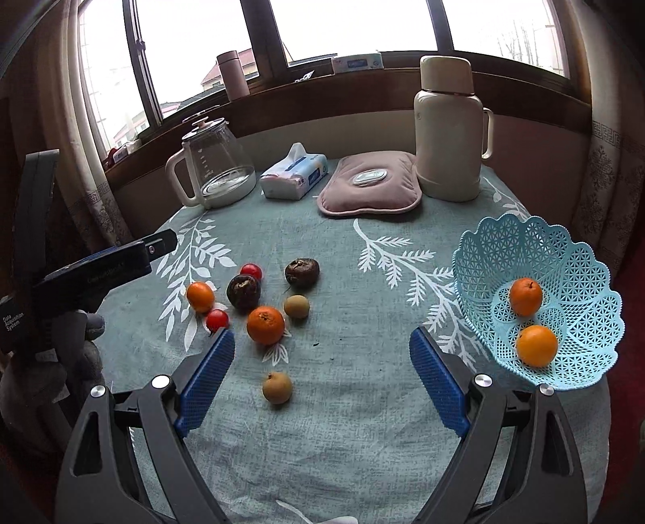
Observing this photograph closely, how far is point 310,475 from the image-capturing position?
0.14 m

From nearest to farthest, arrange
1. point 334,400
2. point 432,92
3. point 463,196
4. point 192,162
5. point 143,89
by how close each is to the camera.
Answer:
point 334,400 → point 432,92 → point 463,196 → point 192,162 → point 143,89

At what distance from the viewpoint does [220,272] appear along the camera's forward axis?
1.139 ft

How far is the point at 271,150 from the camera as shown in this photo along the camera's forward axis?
647 mm

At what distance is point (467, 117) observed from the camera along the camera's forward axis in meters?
0.28

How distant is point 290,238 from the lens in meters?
0.37

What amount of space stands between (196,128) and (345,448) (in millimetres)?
608

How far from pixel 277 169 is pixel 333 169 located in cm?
13.7

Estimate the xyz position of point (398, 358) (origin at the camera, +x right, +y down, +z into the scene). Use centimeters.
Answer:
(7.1, 8.4, 20.3)

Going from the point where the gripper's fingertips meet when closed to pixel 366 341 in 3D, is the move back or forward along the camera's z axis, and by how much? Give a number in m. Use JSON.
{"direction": "forward", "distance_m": 0.095}

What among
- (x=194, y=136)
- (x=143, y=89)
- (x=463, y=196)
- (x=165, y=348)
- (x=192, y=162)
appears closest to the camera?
(x=165, y=348)

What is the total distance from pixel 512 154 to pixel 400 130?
35.2cm

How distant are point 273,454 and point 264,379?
0.07m

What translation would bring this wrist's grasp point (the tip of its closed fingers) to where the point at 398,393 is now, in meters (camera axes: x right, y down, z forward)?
(0.064, 0.071, 0.050)

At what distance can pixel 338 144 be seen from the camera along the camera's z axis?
0.61 meters

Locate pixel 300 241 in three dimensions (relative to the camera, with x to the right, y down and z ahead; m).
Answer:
(-0.029, -0.033, 0.359)

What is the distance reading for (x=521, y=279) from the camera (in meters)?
0.19

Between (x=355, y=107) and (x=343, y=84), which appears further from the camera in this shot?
(x=355, y=107)

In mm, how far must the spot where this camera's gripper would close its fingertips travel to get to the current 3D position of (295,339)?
123

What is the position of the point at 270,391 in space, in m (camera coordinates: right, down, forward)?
(-0.041, 0.107, 0.186)

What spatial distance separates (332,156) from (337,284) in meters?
0.47

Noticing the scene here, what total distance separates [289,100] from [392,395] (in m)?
0.67

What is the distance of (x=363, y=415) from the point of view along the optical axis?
173mm

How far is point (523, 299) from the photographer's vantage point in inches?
6.93

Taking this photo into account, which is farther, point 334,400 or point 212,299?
point 212,299

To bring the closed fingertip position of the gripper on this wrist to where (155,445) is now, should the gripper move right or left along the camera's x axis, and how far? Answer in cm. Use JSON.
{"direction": "left", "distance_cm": 4.5}
